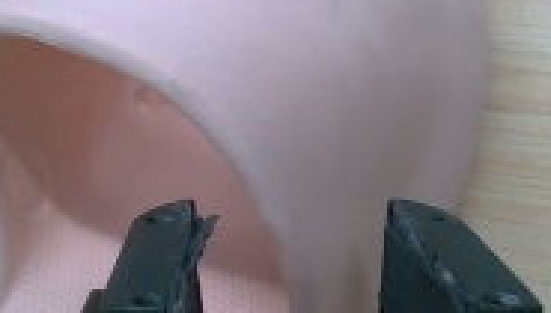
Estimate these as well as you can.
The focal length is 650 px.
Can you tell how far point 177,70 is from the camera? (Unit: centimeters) 8.9 centimeters, roughly.
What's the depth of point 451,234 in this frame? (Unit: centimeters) The camera is 9.1 centimeters from point 451,234.
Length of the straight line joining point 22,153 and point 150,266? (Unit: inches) About 3.5 inches, straight-line.
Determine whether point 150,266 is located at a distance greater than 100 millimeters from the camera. no
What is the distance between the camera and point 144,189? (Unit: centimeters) Point 144,189 sits about 17.3 centimeters away.
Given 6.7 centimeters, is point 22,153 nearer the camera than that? no
